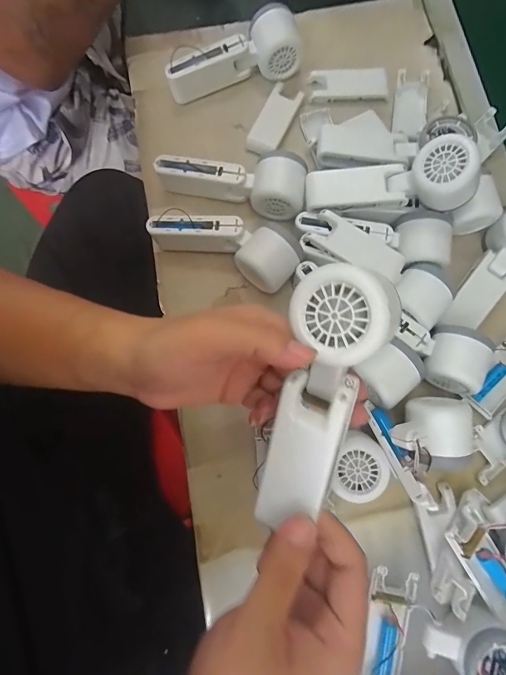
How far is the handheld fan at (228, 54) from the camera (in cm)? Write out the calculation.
Edges: (165, 72), (299, 35)
Real size: about 16.9 cm
Size in the image = sqrt((299 - 165)^2 + (72 - 35)^2) = 139 px
Focal length: about 360 px
Depth = focal length * real size / size in the image = 360 * 16.9 / 139 = 43.8 cm
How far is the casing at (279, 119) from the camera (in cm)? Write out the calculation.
Edges: (283, 83), (246, 149)
Real size: about 9.3 cm
Size in the image = sqrt((283 - 246)^2 + (149 - 83)^2) = 76 px
Depth = focal length * real size / size in the image = 360 * 9.3 / 76 = 44.1 cm
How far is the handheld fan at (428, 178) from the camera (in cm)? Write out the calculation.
Edges: (307, 174), (479, 174)
Real size: about 17.8 cm
Size in the image = 479 - 307 = 172 px
Depth = focal length * real size / size in the image = 360 * 17.8 / 172 = 37.3 cm
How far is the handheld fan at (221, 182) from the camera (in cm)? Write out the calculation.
Edges: (156, 173), (307, 173)
Real size: about 16.9 cm
Size in the image = 307 - 156 = 151 px
Depth = focal length * real size / size in the image = 360 * 16.9 / 151 = 40.3 cm
